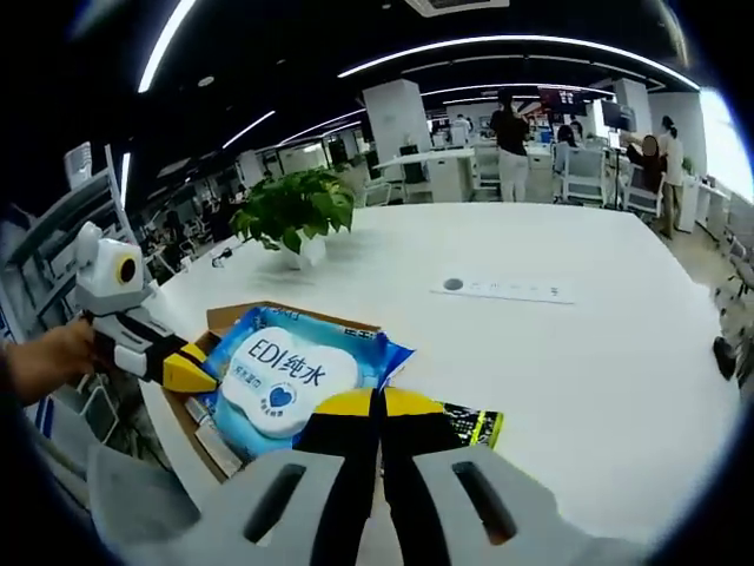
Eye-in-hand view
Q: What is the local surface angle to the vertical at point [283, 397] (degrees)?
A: ~78 deg
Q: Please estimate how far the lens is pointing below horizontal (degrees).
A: ~31 deg
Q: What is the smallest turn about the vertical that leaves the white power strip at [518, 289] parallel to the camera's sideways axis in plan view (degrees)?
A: ~24 deg
